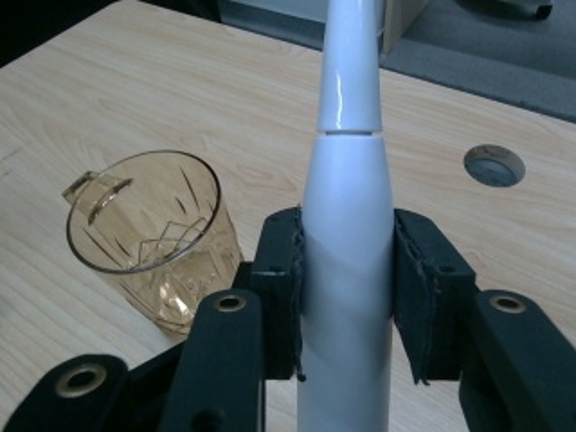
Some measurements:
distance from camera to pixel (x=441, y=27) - 153.5 centimetres
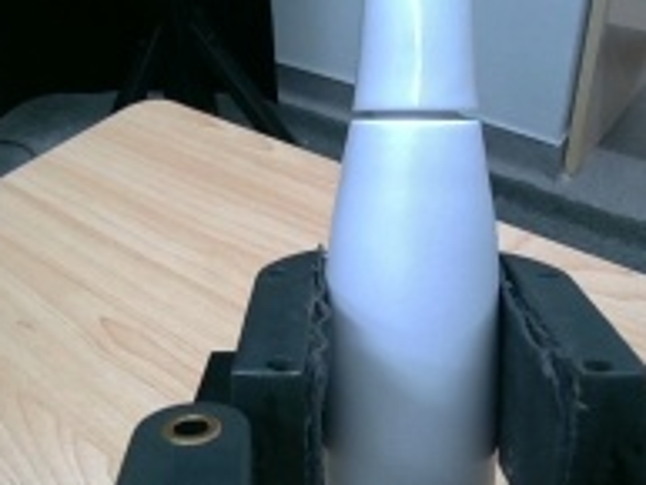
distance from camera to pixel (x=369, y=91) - 9.0 centimetres
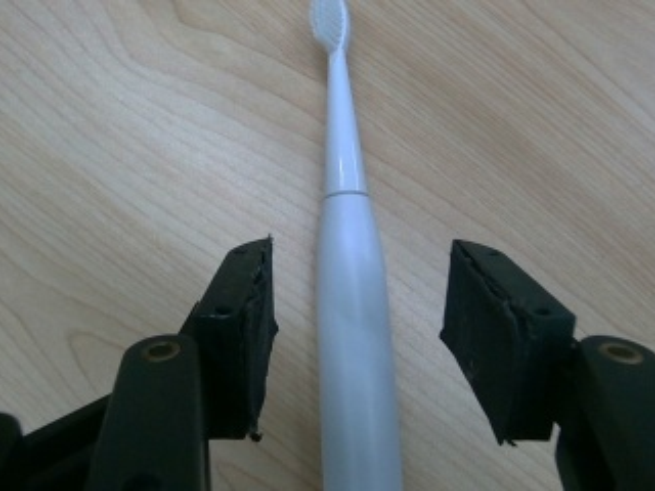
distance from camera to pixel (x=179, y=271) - 16.0 centimetres
